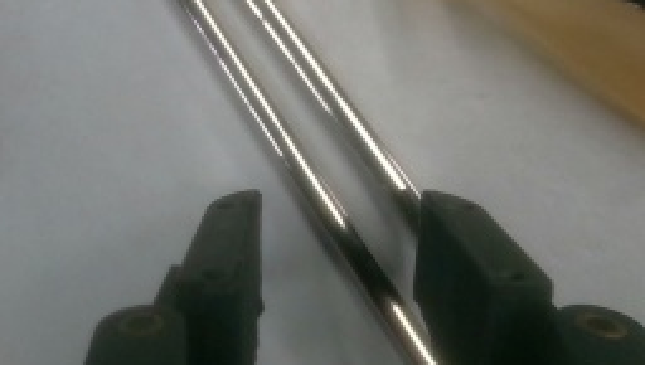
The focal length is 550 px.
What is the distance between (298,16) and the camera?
11.4cm

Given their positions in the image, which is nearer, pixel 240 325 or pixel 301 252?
pixel 240 325

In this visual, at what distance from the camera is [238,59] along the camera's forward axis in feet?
0.369

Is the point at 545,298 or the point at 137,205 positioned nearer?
the point at 545,298

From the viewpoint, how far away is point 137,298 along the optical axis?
11.3 centimetres

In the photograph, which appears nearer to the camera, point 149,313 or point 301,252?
point 149,313

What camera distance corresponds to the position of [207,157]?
11.3cm

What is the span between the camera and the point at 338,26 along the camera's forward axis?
115mm

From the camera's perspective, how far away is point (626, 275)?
127mm

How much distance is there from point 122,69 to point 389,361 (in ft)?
0.277

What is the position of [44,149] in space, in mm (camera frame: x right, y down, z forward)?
(-57, -7, 109)

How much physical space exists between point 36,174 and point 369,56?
0.239 ft

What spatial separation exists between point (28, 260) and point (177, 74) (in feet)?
0.162

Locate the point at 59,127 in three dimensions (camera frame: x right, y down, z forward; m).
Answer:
(-0.054, -0.011, 0.109)

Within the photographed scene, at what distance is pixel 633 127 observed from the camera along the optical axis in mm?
125

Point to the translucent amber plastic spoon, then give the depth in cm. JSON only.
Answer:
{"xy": [618, 59], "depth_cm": 10.7}

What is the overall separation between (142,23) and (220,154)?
0.031 m

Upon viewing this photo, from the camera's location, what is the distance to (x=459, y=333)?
0.076m
